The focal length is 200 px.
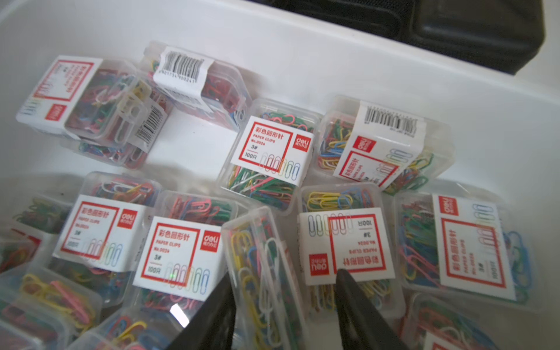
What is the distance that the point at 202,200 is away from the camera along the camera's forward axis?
118mm

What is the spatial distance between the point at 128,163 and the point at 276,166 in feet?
0.371

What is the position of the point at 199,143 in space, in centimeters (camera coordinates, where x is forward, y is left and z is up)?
(16.1, 7.0, 2.1)

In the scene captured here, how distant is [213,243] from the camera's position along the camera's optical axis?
10.8 cm

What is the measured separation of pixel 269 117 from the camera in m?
0.137

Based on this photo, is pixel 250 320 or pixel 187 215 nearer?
pixel 250 320

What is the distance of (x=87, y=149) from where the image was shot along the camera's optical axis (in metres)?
0.141

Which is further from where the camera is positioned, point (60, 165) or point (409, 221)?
point (60, 165)

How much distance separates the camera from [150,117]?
150mm

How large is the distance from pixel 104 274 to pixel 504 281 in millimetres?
213

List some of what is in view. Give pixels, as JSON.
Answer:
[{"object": "upright box", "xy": [260, 273]}]

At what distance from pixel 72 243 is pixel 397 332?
0.191 metres

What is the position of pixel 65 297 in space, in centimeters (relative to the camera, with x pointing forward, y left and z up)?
(9.7, 10.9, -5.8)

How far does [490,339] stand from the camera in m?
0.096

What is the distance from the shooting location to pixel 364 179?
129 mm

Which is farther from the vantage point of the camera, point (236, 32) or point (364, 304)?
point (236, 32)

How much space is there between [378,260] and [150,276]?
123mm

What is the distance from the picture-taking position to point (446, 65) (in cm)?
9.7
